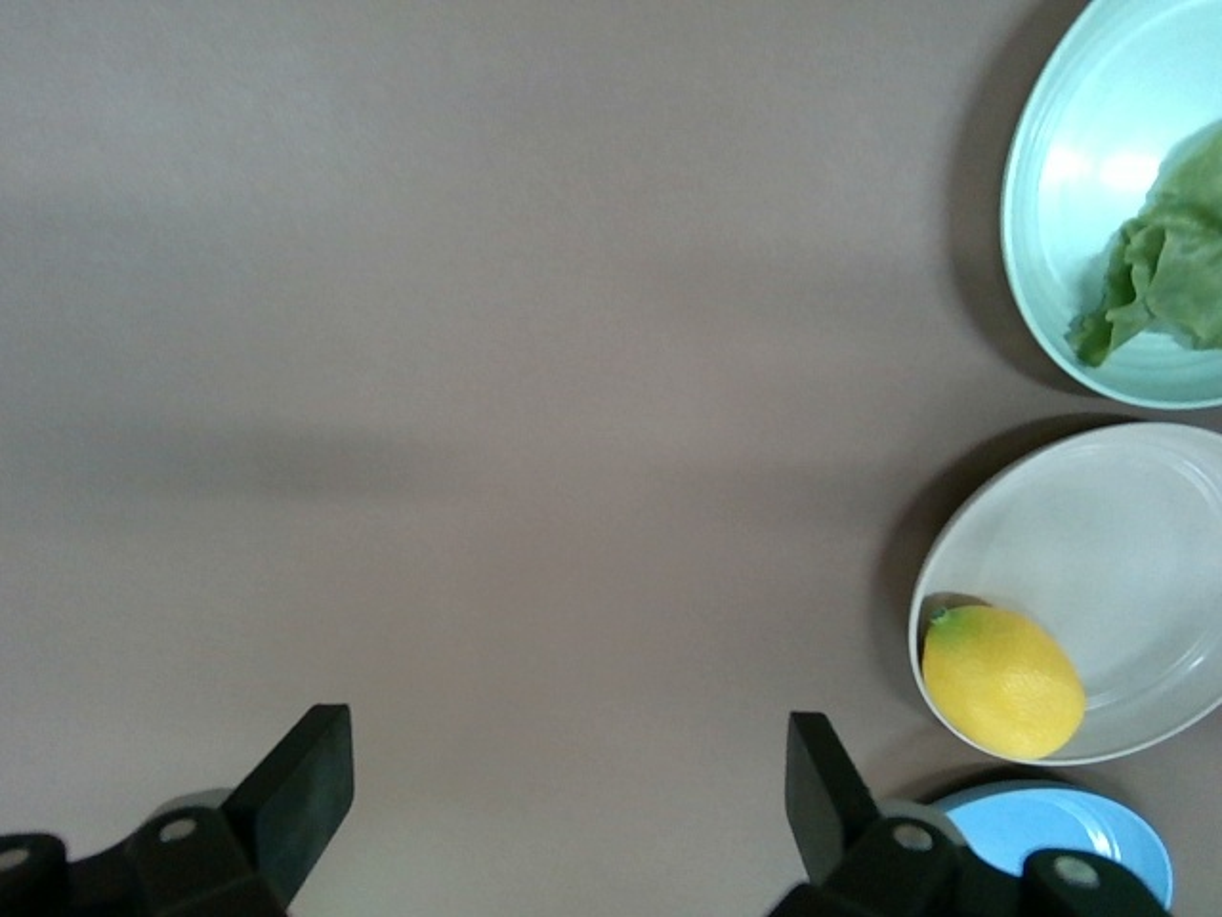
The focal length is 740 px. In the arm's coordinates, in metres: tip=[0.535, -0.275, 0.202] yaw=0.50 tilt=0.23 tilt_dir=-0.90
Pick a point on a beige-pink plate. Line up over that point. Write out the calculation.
Beige-pink plate: at (1137, 554)
Spot straight below the gripper: (577, 461)
Error right in the picture ≈ 0.289 m
Error up in the picture ≈ -0.057 m
Picture right, in the arm's axes = (cos(yaw), sin(yaw)) = (cos(0.50), sin(0.50)) = (0.878, 0.479)
Picture up, in the arm's axes = (-sin(yaw), cos(yaw)) = (-0.479, 0.878)
Move = error right × picture right + error up × picture up = 0.289 × (0.878, 0.479) + (-0.057) × (-0.479, 0.878) = (0.281, 0.088) m
Goal = tip + move = (0.535, -0.275) + (0.281, 0.088) = (0.816, -0.187) m
Length of the move = √(0.281² + 0.088²) = 0.294 m
Lined up before the move (within 0.02 m)? 0.294 ≥ 0.02, so no
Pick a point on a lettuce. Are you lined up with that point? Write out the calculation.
Lettuce: at (1165, 268)
Spot straight below the gripper: (577, 461)
Error right in the picture ≈ 0.263 m
Error up in the picture ≈ 0.088 m
Picture right, in the arm's axes = (cos(yaw), sin(yaw)) = (cos(0.50), sin(0.50)) = (0.878, 0.479)
Picture up, in the arm's axes = (-sin(yaw), cos(yaw)) = (-0.479, 0.878)
Move = error right × picture right + error up × picture up = 0.263 × (0.878, 0.479) + 0.088 × (-0.479, 0.878) = (0.189, 0.203) m
Goal = tip + move = (0.535, -0.275) + (0.189, 0.203) = (0.724, -0.072) m
Length of the move = √(0.189² + 0.203²) = 0.277 m
Lined up (within 0.02 m)? 0.277 ≥ 0.02, so no
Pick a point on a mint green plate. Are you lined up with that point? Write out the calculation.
Mint green plate: at (1060, 182)
Spot straight below the gripper: (577, 461)
Error right in the picture ≈ 0.215 m
Error up in the picture ≈ 0.124 m
Picture right, in the arm's axes = (cos(yaw), sin(yaw)) = (cos(0.50), sin(0.50)) = (0.878, 0.479)
Picture up, in the arm's axes = (-sin(yaw), cos(yaw)) = (-0.479, 0.878)
Move = error right × picture right + error up × picture up = 0.215 × (0.878, 0.479) + 0.124 × (-0.479, 0.878) = (0.129, 0.212) m
Goal = tip + move = (0.535, -0.275) + (0.129, 0.212) = (0.664, -0.063) m
Length of the move = √(0.129² + 0.212²) = 0.248 m
Lined up (within 0.02 m)? 0.248 ≥ 0.02, so no
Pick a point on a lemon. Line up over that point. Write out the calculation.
Lemon: at (1003, 682)
Spot straight below the gripper: (577, 461)
Error right in the picture ≈ 0.197 m
Error up in the picture ≈ -0.097 m
Picture right, in the arm's axes = (cos(yaw), sin(yaw)) = (cos(0.50), sin(0.50)) = (0.878, 0.479)
Picture up, in the arm's axes = (-sin(yaw), cos(yaw)) = (-0.479, 0.878)
Move = error right × picture right + error up × picture up = 0.197 × (0.878, 0.479) + (-0.097) × (-0.479, 0.878) = (0.219, 0.009) m
Goal = tip + move = (0.535, -0.275) + (0.219, 0.009) = (0.754, -0.266) m
Length of the move = √(0.219² + 0.009²) = 0.219 m
Lined up before the move (within 0.02 m)? 0.219 ≥ 0.02, so no
